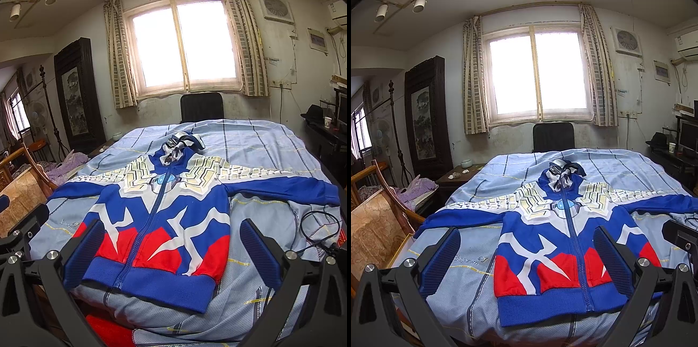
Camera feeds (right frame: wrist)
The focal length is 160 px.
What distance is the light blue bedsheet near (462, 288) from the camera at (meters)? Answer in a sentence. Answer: The light blue bedsheet near (462, 288) sits 0.222 meters from the camera.
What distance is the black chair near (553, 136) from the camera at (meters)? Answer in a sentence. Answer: The black chair near (553, 136) sits 1.639 meters from the camera.
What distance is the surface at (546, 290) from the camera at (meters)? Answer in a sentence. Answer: The surface at (546, 290) sits 0.199 meters from the camera.
